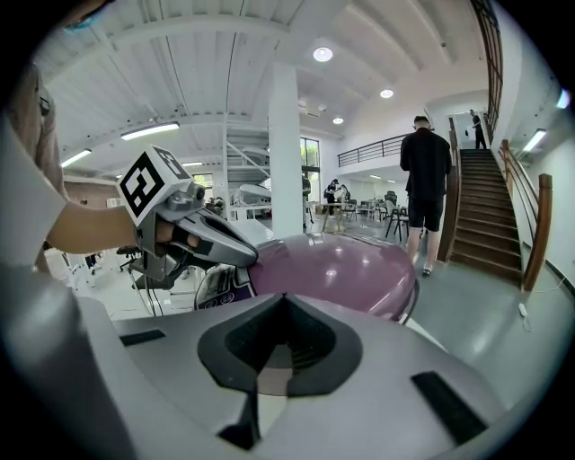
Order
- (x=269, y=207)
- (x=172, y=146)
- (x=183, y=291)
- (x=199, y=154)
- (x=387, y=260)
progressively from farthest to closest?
(x=199, y=154) → (x=172, y=146) → (x=183, y=291) → (x=269, y=207) → (x=387, y=260)

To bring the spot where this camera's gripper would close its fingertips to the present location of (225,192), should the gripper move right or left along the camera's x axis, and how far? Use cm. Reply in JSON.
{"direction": "left", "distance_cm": 57.8}

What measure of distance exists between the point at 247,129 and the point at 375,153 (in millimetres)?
6682

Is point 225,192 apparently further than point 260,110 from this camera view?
No

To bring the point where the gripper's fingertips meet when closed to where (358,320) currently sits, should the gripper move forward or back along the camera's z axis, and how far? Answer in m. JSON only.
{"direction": "back", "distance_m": 0.035}

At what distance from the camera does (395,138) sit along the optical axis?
4.284 meters

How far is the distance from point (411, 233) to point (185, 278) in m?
3.326

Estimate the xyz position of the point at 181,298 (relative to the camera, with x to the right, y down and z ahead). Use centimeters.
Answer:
(-146.1, 99.4, 148.9)

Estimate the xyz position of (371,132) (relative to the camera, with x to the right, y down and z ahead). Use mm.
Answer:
(4114, -4621, 5166)

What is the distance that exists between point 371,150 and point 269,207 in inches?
268.20

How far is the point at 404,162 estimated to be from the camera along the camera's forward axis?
3.546ft

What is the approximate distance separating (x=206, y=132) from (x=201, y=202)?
12.980 feet

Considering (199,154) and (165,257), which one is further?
(199,154)

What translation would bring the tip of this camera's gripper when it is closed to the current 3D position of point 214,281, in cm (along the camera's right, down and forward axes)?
(-9.2, 2.1, 5.9)

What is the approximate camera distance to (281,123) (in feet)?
3.620

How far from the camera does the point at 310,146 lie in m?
7.025

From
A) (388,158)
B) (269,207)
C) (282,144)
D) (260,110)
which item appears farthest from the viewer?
(388,158)

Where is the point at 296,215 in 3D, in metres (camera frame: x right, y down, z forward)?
(0.090, -0.121, 1.310)

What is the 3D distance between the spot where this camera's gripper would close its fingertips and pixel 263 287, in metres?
0.032

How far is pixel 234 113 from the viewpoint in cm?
215.5

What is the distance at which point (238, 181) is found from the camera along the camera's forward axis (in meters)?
2.041

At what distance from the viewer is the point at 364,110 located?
500.9 cm

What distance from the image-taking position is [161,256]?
0.486 ft

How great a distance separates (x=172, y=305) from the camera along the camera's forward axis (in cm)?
131.3

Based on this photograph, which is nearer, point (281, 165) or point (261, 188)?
point (281, 165)

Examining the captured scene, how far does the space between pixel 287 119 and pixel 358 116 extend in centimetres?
744.6

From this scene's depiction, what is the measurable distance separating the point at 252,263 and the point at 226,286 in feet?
0.147
